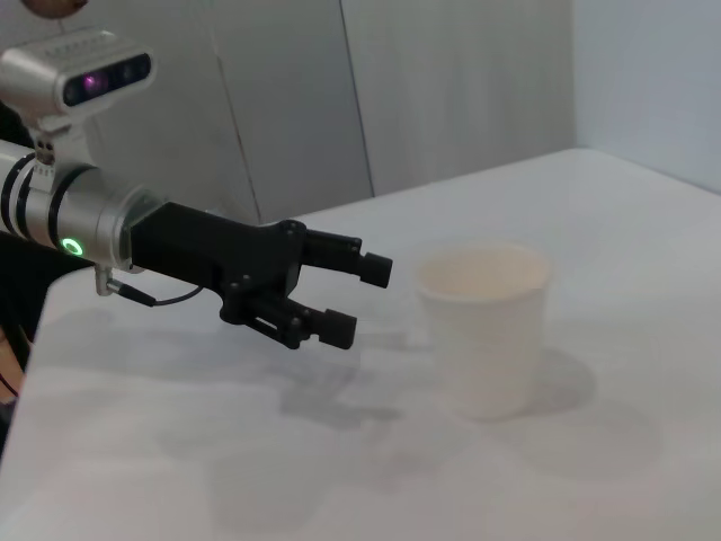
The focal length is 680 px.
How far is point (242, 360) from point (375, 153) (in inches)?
46.68

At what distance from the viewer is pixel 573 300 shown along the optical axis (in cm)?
50.3

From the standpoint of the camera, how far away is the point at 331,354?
1.572 feet

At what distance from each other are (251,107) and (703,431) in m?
1.364

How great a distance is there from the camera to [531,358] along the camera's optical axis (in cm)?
38.5

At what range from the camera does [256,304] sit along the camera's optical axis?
1.199 feet

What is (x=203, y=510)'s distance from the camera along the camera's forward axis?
1.184ft

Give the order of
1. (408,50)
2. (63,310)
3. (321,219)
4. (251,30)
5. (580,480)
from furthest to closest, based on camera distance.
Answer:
(251,30) → (408,50) → (321,219) → (63,310) → (580,480)

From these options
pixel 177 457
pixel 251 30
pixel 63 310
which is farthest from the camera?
pixel 251 30

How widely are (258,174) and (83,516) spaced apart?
1342 millimetres

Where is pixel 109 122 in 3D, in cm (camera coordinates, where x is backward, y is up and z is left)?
(-154.8, 33.7, 58.1)

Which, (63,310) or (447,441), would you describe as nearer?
(447,441)

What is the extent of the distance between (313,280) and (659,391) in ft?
0.966

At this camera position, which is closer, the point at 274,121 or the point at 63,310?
the point at 63,310

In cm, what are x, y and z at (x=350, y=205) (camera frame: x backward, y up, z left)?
(-74.9, 7.3, 1.9)

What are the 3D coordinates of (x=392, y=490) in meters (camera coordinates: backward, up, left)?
(-0.355, -0.113, -0.013)

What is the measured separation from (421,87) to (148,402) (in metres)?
0.932

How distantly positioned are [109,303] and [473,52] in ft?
2.259

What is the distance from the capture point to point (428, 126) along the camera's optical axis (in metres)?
1.277

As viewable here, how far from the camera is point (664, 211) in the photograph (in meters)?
0.617

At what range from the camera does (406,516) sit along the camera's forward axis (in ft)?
1.108

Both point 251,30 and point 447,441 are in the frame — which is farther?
point 251,30

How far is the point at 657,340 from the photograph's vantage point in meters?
0.443
